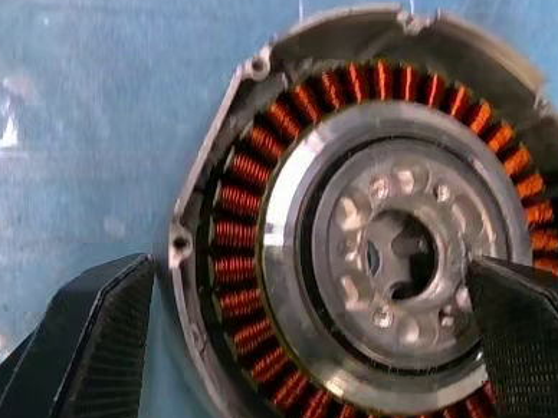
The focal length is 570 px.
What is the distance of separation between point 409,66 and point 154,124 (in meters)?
0.054

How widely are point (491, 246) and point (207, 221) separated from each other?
5.4cm

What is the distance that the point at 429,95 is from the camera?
0.368 ft

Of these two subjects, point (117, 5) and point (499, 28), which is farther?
point (499, 28)

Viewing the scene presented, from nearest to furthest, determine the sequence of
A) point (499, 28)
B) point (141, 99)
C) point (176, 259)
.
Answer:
point (176, 259) → point (141, 99) → point (499, 28)

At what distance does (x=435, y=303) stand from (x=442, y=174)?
0.079ft

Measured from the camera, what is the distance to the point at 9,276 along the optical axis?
0.107m

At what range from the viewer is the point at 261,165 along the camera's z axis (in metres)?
0.103

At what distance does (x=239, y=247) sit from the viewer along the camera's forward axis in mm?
100

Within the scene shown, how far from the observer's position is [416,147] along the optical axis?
10.8 cm

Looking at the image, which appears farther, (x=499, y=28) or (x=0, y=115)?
(x=499, y=28)

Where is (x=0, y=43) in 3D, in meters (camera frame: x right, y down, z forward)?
(-0.056, -0.034, 0.112)

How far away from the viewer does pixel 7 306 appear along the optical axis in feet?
0.349

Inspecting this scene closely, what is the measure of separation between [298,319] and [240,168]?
29mm

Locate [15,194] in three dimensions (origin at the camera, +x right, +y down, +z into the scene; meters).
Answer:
(-0.052, -0.003, 0.110)

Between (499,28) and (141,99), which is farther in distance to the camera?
(499,28)

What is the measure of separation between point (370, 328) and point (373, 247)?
0.048ft

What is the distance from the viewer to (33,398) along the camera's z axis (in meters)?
0.060

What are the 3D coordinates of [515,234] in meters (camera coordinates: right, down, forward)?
(0.046, 0.005, 0.113)

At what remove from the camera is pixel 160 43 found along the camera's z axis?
0.126 metres

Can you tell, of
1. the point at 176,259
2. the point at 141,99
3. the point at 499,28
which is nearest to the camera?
the point at 176,259

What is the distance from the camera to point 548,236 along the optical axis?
0.119m

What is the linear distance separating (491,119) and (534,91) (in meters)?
0.010
